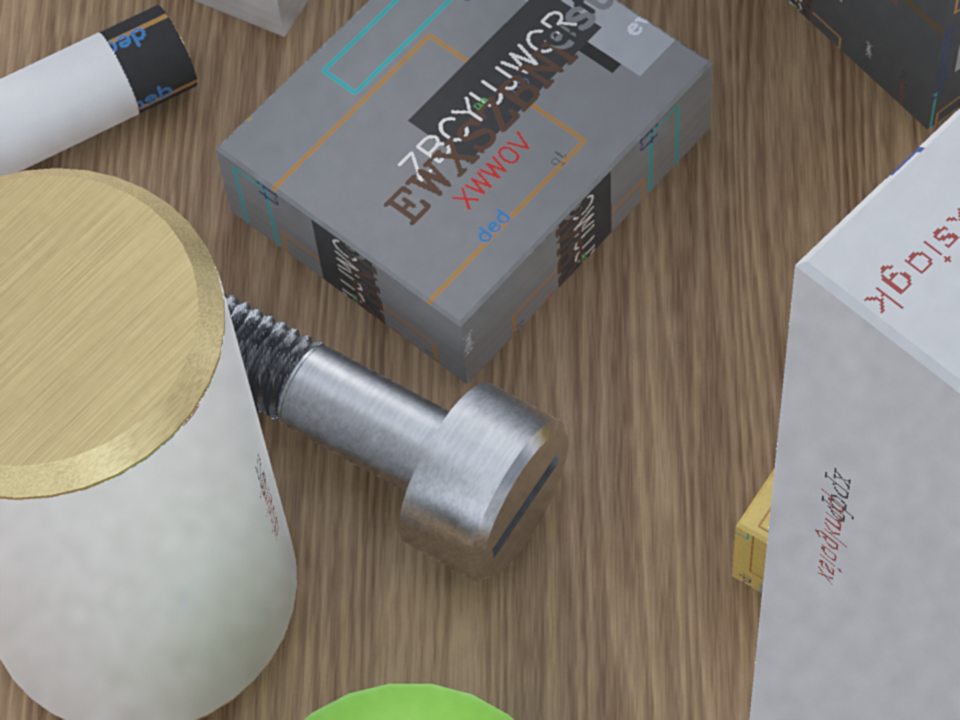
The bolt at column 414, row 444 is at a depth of 56cm.
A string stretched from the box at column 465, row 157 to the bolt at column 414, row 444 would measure 7cm.
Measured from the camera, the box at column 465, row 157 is 59cm away.
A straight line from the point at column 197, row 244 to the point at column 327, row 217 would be 11cm long.
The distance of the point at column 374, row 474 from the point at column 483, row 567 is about 3cm.
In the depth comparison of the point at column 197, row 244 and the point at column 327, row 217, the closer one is the point at column 197, row 244.
